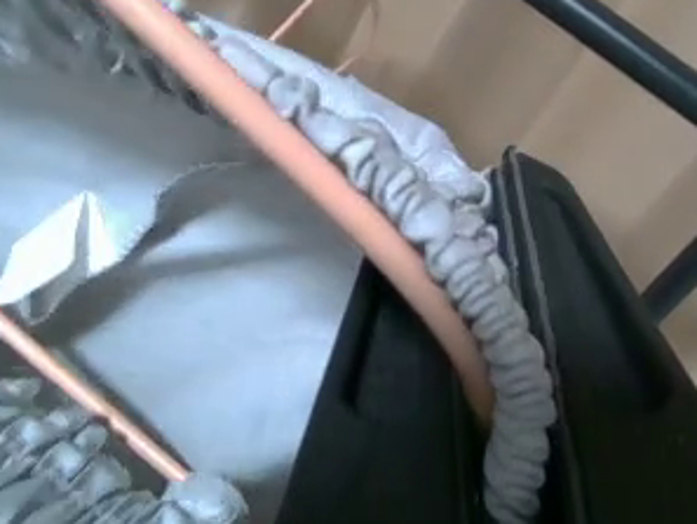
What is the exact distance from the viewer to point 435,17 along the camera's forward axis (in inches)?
21.78

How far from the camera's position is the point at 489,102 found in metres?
0.574

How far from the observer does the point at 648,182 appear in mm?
556

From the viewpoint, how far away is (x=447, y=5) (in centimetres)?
54.3

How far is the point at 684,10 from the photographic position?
1.541 feet

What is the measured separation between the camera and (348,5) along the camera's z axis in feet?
1.916

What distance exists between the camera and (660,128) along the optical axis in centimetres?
53.1

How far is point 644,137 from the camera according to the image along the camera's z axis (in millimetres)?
539

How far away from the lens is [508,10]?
1.732 ft
